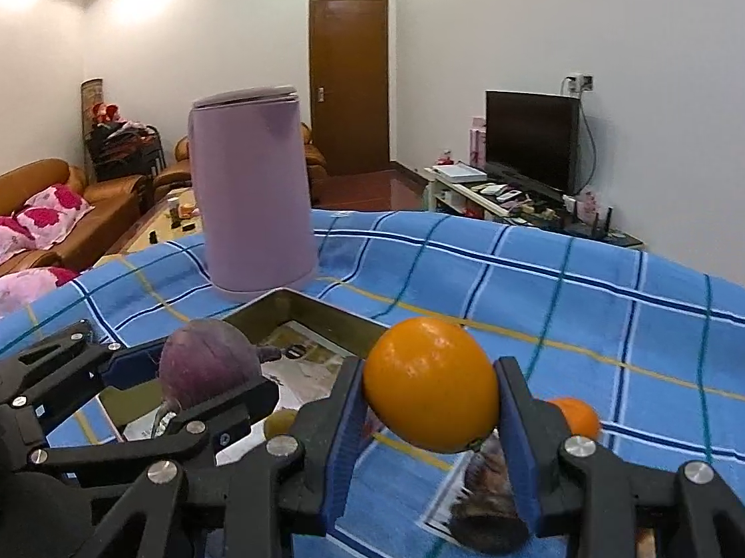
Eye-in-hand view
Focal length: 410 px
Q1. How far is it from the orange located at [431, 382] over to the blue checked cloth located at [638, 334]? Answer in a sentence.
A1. The orange located at [431, 382] and the blue checked cloth located at [638, 334] sit about 12 in from each other.

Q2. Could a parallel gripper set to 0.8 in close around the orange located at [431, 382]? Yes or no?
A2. No.

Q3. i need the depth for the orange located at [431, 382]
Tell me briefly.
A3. The depth of the orange located at [431, 382] is 4 in.

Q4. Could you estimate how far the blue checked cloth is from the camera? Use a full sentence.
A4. The camera's distance to the blue checked cloth comes out to 13 in.

